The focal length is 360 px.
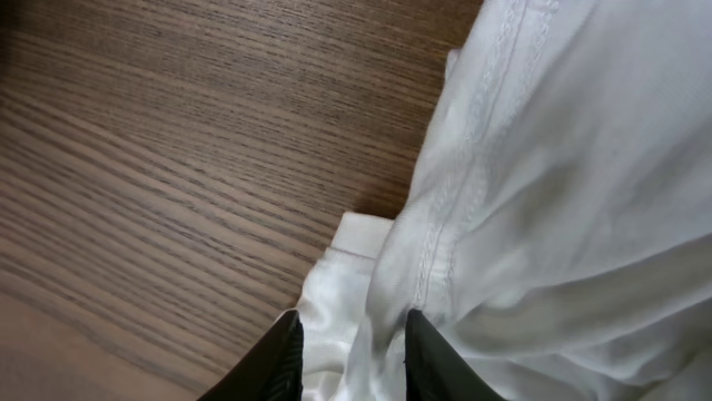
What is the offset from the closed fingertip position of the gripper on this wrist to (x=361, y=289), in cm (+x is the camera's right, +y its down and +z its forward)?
(0.3, -0.3, 3.4)

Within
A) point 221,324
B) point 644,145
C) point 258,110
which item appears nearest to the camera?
point 644,145

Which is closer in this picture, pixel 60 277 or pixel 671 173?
pixel 671 173

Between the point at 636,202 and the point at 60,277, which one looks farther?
the point at 60,277

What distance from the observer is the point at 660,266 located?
0.364 feet

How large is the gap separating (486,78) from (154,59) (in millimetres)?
113

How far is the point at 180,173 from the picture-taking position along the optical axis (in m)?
0.142

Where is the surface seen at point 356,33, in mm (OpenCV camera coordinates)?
(0, -52, 113)

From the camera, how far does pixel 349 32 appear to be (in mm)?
113

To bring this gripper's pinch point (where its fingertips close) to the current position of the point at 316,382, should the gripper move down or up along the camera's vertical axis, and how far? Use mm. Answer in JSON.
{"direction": "down", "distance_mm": 35}

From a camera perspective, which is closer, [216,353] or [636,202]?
[636,202]

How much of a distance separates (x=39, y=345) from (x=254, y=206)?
16.5 centimetres

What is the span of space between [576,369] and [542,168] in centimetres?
7.2

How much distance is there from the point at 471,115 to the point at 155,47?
0.362 feet

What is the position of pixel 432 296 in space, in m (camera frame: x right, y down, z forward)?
(0.024, 0.030, 0.116)

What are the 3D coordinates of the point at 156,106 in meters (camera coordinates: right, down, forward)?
(-0.075, -0.036, 0.134)

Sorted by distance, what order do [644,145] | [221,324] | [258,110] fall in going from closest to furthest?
[644,145] < [258,110] < [221,324]

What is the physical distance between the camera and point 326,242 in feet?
0.462

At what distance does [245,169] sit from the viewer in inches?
5.36

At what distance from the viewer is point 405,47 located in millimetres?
111

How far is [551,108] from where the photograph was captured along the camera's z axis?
0.104 m

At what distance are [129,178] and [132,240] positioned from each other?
0.095 feet

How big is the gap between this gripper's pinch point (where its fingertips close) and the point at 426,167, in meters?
0.051

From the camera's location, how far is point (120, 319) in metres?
0.177

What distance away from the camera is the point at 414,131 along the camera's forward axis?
0.392 ft

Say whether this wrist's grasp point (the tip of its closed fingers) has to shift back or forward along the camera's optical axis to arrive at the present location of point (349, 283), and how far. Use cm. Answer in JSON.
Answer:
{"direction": "forward", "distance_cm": 3.4}
